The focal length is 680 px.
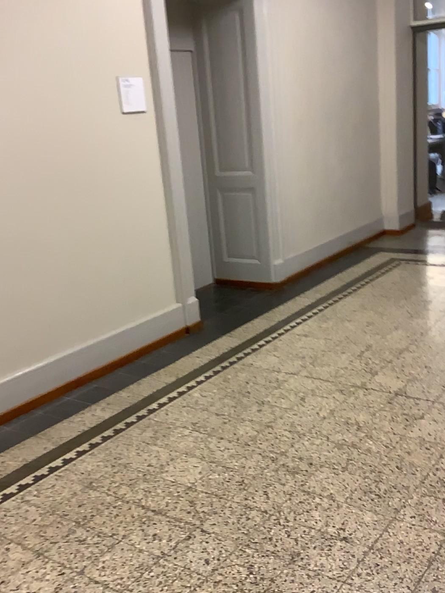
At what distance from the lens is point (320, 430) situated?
3.22m

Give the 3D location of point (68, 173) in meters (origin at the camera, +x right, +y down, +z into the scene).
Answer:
(-0.87, -0.70, 3.86)

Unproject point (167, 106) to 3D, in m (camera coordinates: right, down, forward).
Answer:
(-0.36, -1.24, 4.43)

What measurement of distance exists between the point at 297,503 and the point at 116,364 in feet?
6.25

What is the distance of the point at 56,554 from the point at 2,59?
94.0 inches

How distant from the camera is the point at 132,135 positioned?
4234 mm

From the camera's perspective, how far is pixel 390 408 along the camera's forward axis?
3.37 metres

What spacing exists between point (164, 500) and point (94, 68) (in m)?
2.50

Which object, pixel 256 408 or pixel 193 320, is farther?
pixel 193 320

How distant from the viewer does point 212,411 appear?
351 centimetres

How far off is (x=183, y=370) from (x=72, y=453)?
40.6 inches

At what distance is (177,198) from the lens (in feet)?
15.1

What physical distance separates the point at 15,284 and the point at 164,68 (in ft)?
5.80

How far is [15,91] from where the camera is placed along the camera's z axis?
138 inches

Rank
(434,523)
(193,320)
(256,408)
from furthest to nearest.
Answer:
(193,320)
(256,408)
(434,523)

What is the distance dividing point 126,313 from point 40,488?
1.61 m

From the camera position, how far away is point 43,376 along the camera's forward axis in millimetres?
3808

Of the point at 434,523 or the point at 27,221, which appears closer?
the point at 434,523

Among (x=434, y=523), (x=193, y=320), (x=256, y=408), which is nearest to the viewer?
(x=434, y=523)

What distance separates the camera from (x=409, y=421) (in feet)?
10.6

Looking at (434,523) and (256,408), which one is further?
(256,408)

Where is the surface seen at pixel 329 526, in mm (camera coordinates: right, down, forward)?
(391, 837, 2484)

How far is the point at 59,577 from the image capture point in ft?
7.66
